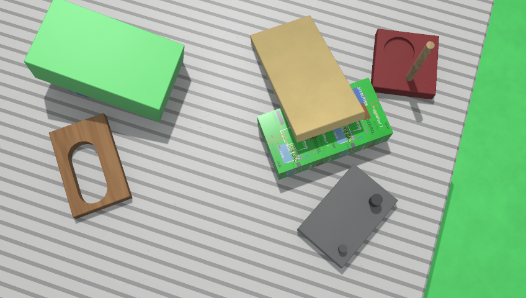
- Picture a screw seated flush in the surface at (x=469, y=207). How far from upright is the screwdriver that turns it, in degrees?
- 0°
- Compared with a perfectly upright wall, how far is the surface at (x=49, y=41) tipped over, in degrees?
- 78°
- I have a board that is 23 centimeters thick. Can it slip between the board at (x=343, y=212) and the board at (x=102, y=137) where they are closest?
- No
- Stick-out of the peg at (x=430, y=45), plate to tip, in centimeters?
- 7 centimeters
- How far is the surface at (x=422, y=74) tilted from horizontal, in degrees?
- 0°
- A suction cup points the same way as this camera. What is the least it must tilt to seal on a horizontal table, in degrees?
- 15°
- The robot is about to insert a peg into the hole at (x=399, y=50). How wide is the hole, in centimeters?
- 3 centimeters
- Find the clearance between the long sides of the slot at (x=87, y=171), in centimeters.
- 3 centimeters
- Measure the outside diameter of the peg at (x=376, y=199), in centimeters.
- 1 centimeter
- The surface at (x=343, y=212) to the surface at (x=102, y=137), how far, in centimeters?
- 23 centimeters
